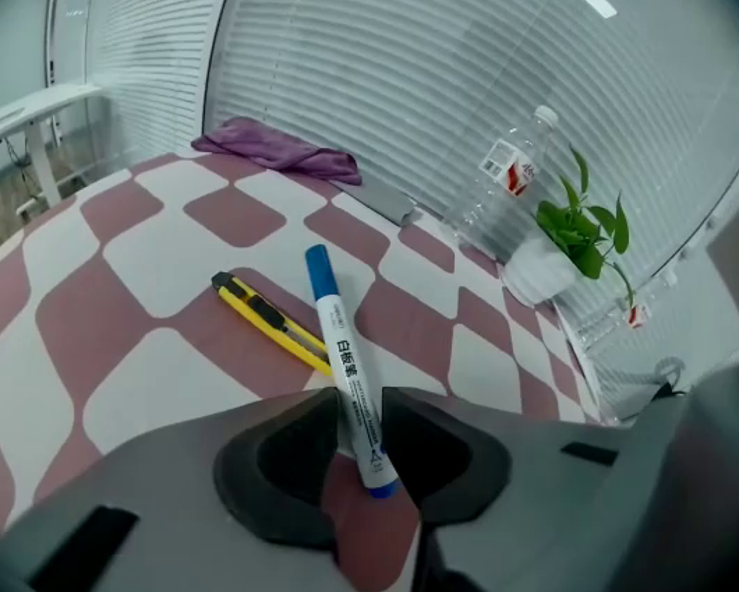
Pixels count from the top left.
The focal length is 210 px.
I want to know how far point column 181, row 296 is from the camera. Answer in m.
Roughly 0.100 m.
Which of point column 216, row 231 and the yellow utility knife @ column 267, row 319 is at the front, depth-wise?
The yellow utility knife @ column 267, row 319.
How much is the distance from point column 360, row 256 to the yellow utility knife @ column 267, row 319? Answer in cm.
Roughly 11.0 cm.
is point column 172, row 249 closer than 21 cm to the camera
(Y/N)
Y.
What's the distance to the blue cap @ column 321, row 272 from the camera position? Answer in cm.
Roughly 13.0 cm.
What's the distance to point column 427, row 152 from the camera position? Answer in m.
Roughly 0.313 m.
